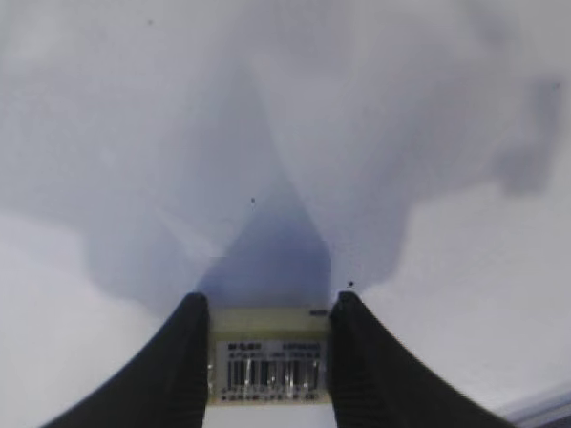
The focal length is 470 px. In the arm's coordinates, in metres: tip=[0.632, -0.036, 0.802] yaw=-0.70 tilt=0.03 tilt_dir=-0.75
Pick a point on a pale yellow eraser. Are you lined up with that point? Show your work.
Pale yellow eraser: pixel (267, 366)
Spot straight below the gripper: (267, 306)
Gap right in the picture ~ -0.001 m
Gap up in the picture ~ -0.008 m
Picture right, in the arm's axes = (cos(yaw), sin(yaw)) = (cos(-0.70), sin(-0.70)) = (0.765, -0.644)
Picture up, in the arm's axes = (-sin(yaw), cos(yaw)) = (0.644, 0.765)
Move = gap right * picture right + gap up * picture up = -0.001 * (0.765, -0.644) + (-0.008) * (0.644, 0.765) = (-0.006, -0.005) m
Target = tip + move = (0.632, -0.036) + (-0.006, -0.005) = (0.626, -0.041) m
Distance to move = sqrt((-0.006)**2 + (-0.005)**2) = 0.008 m
Lined up (within 0.02 m)? 0.008 < 0.02, so yes
